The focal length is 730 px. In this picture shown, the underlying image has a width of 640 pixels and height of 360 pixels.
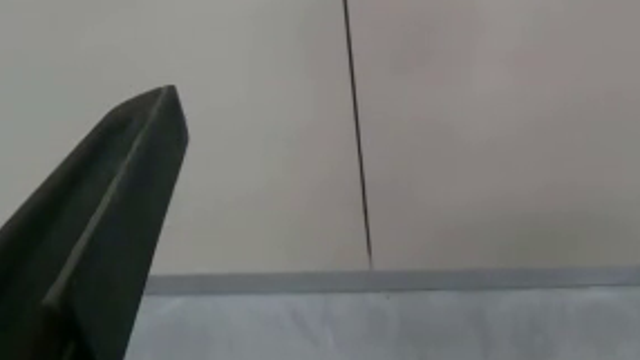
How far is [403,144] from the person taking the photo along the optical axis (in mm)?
612

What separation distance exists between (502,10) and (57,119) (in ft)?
1.178

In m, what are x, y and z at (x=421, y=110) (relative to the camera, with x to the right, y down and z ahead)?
(0.082, -0.056, 0.584)

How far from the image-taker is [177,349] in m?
0.807

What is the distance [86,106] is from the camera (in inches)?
23.51

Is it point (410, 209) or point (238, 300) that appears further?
point (238, 300)

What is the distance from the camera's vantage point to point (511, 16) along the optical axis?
1.687 ft

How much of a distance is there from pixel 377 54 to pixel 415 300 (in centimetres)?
35.7

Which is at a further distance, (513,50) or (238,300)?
(238,300)

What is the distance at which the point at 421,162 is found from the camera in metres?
0.626

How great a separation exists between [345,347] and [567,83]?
0.379 metres

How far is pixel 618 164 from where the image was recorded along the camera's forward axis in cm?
61.6

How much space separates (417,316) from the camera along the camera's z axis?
0.800 metres

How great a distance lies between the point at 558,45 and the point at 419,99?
4.53 inches

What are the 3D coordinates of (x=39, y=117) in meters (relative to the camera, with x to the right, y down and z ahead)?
(-0.221, -0.051, 0.607)

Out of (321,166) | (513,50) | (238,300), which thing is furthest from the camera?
(238,300)

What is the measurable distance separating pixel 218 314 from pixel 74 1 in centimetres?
41.2

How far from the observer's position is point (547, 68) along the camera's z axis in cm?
54.6

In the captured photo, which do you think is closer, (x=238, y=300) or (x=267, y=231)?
(x=267, y=231)

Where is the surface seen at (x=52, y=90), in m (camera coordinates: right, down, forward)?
(-0.204, -0.070, 0.587)

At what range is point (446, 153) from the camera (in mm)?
616

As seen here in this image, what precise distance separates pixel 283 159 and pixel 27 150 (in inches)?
8.22

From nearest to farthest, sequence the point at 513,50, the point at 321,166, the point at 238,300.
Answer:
the point at 513,50 → the point at 321,166 → the point at 238,300
